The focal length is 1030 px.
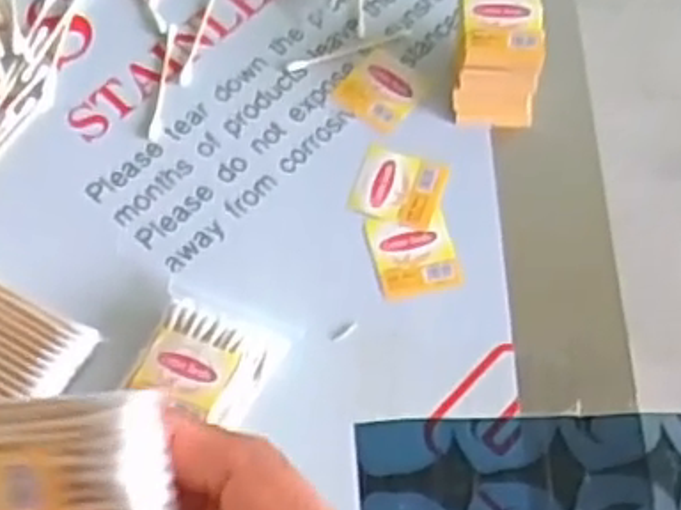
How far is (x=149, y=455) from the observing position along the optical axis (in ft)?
0.81

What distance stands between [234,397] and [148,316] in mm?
61

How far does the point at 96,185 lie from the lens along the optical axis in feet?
1.71

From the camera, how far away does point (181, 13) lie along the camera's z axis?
56.6 centimetres

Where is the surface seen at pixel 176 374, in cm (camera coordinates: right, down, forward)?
(-7.3, 5.3, 45.6)

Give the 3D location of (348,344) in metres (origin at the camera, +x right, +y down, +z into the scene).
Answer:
(0.004, 0.042, 0.485)

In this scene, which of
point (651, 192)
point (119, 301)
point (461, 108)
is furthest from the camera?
point (651, 192)

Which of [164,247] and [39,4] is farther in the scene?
[39,4]

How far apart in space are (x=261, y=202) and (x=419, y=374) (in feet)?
0.39

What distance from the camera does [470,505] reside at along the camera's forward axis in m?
0.46

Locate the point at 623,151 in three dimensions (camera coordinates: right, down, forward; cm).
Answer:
(29.9, -10.9, 109.4)

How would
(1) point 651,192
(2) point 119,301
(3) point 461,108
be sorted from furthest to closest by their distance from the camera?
1. (1) point 651,192
2. (3) point 461,108
3. (2) point 119,301

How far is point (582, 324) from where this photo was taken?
0.50 m

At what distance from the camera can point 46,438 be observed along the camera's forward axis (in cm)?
23.9

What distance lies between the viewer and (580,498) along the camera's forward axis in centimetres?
45.7

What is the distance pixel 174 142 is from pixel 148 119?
0.78 inches

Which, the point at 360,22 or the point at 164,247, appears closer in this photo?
the point at 164,247

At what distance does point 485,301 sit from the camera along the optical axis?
0.50 m

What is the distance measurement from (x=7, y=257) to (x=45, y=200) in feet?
0.12

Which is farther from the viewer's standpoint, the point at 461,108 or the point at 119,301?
the point at 461,108

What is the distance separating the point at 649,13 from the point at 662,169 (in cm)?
19.0

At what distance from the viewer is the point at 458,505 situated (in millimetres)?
457

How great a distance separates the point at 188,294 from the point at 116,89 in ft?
0.43
